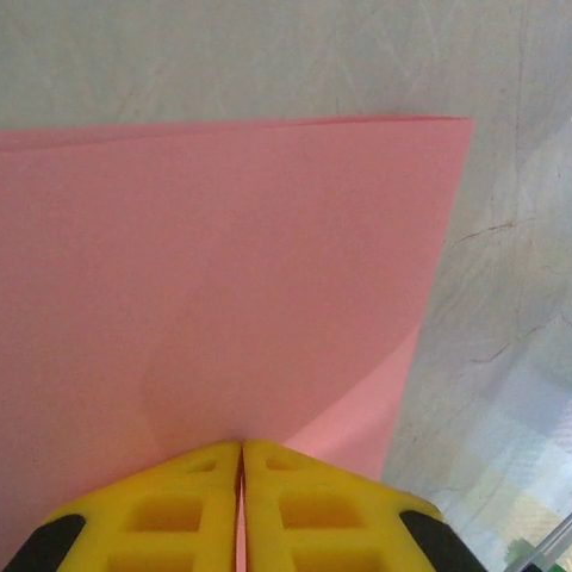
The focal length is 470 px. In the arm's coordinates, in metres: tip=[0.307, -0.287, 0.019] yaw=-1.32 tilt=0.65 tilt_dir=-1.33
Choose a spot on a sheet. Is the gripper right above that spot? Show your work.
Sheet: at (145, 311)
Going straight down, the gripper lands at: (236, 463)
Offset right in the image: about -0.016 m
Offset up in the image: about 0.041 m
Image right, in the arm's axes = (cos(yaw), sin(yaw)) = (cos(-1.32), sin(-1.32)) = (0.248, -0.969)
Image up, in the arm's axes = (-sin(yaw), cos(yaw)) = (0.969, 0.248)
Move = offset right * image right + offset up * image up = -0.016 * (0.248, -0.969) + 0.041 * (0.969, 0.248) = (0.036, 0.026) m
New position = tip + move = (0.307, -0.287) + (0.036, 0.026) = (0.343, -0.261) m
Distance to move = sqrt(0.036^2 + 0.026^2) = 0.044 m
Lined up (within 0.02 m)? 0.044 >= 0.02, so no
